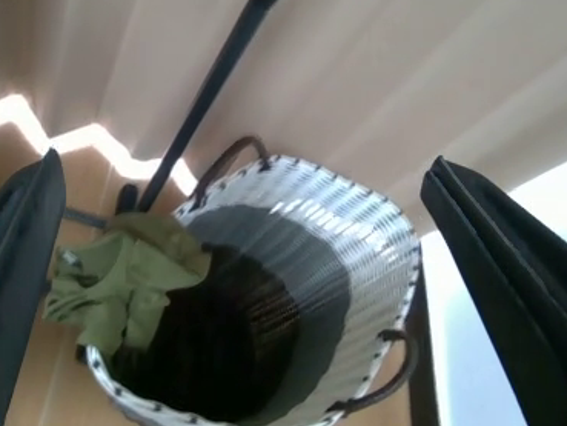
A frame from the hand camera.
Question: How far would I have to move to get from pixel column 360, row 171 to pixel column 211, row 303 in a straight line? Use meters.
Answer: Approx. 0.450 m

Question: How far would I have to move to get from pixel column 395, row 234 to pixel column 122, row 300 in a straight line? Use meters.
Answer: Approx. 0.477 m

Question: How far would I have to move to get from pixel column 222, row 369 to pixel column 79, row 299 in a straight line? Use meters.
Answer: Approx. 0.561 m

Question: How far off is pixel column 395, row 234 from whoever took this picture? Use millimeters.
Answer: Approx. 866 mm

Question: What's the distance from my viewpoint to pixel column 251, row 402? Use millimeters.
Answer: Approx. 1021 mm

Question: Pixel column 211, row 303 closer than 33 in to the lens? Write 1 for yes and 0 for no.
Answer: 0

